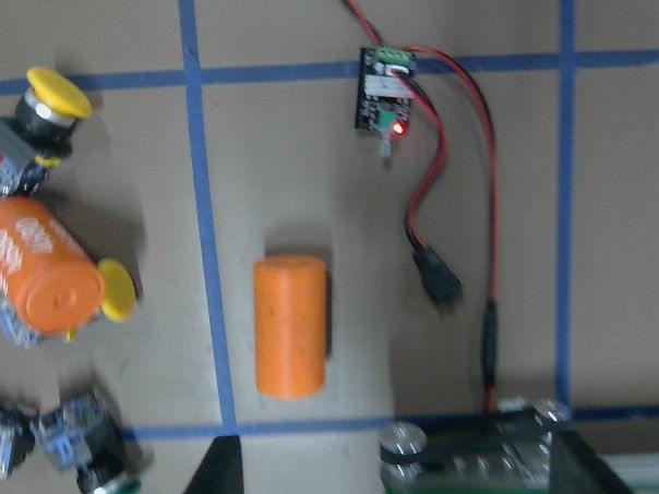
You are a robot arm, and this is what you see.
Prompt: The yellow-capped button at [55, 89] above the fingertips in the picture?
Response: Yes.

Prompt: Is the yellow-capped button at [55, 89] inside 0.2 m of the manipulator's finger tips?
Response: No.

